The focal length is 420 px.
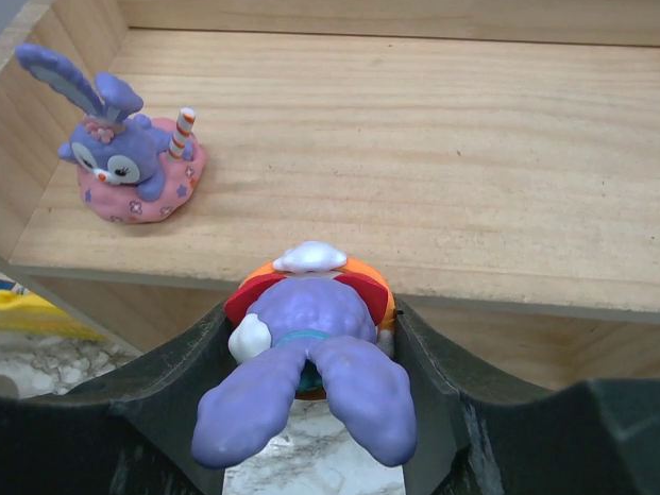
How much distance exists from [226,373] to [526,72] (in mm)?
250

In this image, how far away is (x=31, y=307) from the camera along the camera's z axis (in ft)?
1.31

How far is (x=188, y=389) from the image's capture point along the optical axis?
8.9 centimetres

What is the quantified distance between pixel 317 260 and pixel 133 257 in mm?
116

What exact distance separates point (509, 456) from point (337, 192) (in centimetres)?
17.3

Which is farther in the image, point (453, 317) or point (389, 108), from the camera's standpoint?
point (453, 317)

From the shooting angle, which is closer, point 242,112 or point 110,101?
point 110,101

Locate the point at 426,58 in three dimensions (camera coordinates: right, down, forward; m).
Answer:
(0.062, -0.120, 0.265)

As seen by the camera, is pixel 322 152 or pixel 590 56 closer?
pixel 322 152

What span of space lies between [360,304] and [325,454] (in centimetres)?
48.8

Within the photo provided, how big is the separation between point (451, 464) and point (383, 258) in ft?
0.43

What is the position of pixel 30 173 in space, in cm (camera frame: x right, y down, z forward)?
(-15.5, -3.8, 21.5)

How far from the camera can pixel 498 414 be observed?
0.05 metres

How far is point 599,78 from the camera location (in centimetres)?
25.1

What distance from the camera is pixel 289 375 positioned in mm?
89

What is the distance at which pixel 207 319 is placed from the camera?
0.12 meters

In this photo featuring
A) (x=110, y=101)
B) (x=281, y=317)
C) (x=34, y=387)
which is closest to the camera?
(x=281, y=317)

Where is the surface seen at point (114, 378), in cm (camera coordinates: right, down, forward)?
(-4.1, 2.5, 7.9)

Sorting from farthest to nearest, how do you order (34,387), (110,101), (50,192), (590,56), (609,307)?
1. (34,387)
2. (590,56)
3. (50,192)
4. (609,307)
5. (110,101)

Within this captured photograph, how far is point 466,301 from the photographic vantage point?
7.41 inches

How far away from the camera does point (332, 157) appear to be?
228 millimetres

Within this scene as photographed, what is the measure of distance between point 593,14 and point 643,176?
0.362 feet

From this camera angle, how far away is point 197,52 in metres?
0.28
